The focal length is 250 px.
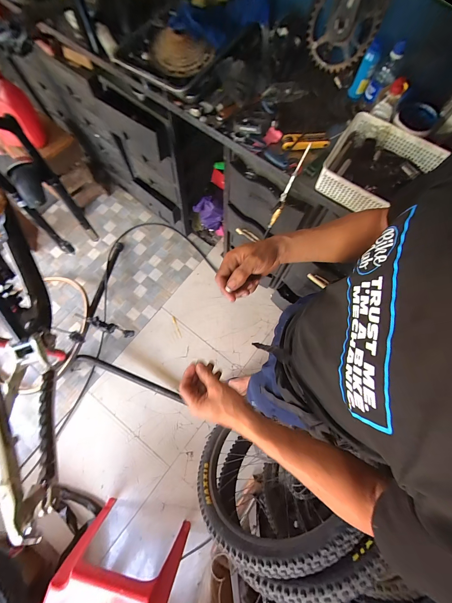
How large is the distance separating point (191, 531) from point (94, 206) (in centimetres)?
197.1

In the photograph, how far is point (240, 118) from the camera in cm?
75.5

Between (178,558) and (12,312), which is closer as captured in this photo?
(12,312)

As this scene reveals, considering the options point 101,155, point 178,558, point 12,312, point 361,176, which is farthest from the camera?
point 101,155

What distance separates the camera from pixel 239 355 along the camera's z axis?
55.84 inches

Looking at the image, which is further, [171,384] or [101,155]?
[101,155]

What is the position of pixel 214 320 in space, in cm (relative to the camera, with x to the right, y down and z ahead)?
(-6.5, 11.3, 147.3)

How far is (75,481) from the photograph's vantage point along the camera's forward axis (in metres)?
1.245

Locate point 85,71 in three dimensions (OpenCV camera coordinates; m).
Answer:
(-0.570, -0.929, 1.017)

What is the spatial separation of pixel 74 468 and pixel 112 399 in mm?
357

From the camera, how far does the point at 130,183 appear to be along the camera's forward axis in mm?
1524

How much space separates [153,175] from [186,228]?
0.339 m

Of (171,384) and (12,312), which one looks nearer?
(12,312)

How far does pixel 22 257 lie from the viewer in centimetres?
74.1

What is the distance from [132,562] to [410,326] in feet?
5.412

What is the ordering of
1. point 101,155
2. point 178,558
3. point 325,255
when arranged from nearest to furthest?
point 325,255
point 178,558
point 101,155

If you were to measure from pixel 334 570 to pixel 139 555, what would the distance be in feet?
3.396

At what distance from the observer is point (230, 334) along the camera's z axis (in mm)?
1454

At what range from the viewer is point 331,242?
460 mm

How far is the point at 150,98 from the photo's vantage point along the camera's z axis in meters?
0.852

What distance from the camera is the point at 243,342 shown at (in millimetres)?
1440

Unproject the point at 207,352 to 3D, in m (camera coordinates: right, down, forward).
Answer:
(-0.104, 0.292, 1.423)

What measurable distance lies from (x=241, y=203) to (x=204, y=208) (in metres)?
0.507
